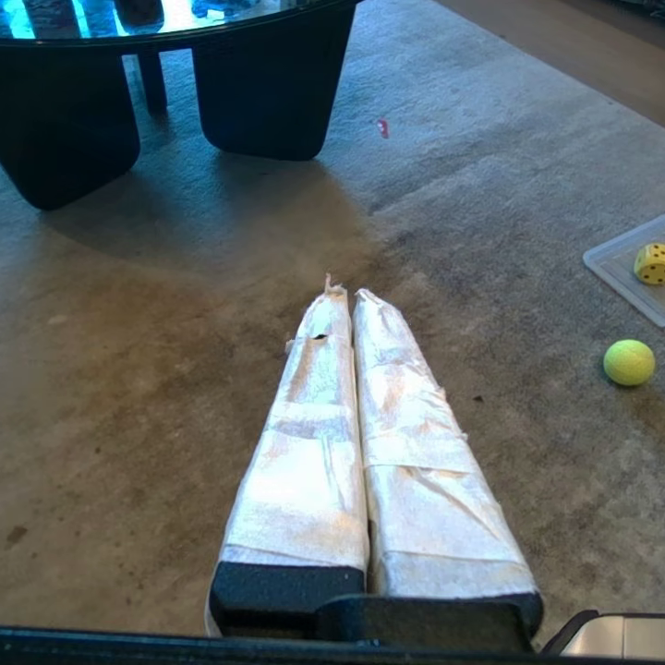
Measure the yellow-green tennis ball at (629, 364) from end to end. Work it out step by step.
True size ~ 6.4 cm
Opposite edges: (629, 340), (629, 385)
Apparent size = 385 - 340 = 45 px
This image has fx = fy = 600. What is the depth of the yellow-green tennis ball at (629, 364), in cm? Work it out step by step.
Distance = focal length * true size / apparent size = 600 * 6.4 / 45 = 85.3 cm
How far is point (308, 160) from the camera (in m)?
1.193
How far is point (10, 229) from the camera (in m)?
1.066
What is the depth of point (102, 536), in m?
0.733
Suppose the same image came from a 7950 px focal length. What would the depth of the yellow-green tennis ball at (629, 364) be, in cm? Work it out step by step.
Distance = focal length * true size / apparent size = 7950 * 6.4 / 45 = 1130.7 cm
